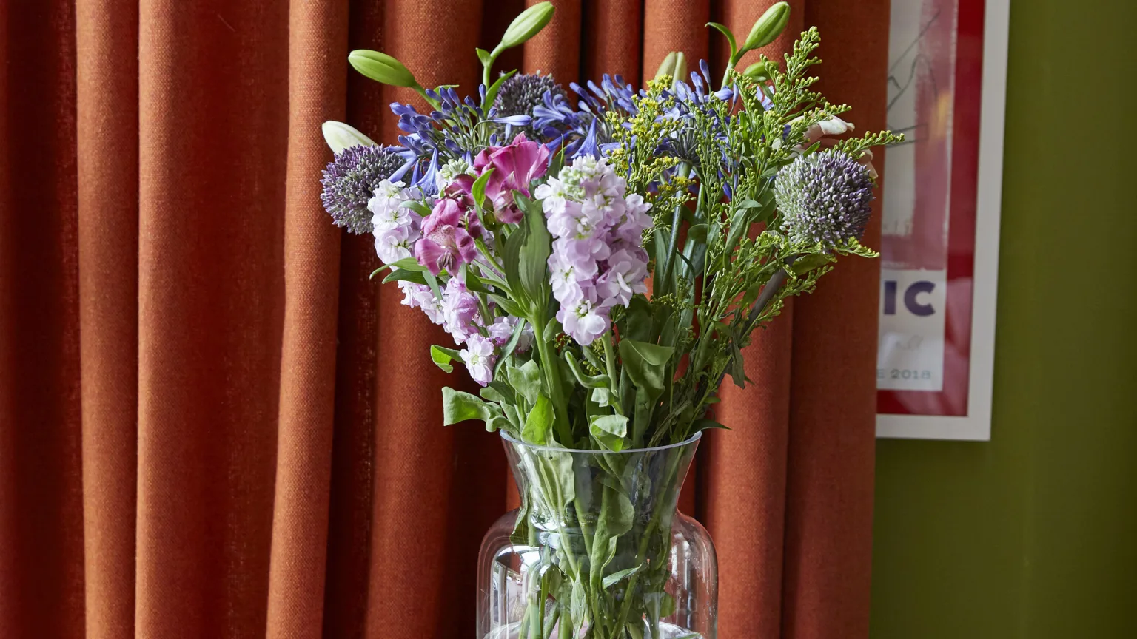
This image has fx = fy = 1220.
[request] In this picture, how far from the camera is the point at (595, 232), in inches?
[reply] Roughly 28.4 in
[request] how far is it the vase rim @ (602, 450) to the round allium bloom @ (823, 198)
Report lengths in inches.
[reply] Roughly 8.4 in
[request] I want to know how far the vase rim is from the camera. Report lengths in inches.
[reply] Roughly 31.2 in
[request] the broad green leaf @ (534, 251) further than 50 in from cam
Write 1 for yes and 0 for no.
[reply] 0
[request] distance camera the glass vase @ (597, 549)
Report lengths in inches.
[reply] Roughly 31.6 in
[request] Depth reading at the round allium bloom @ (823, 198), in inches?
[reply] Roughly 29.2 in
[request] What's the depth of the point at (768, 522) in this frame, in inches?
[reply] Roughly 44.6 in
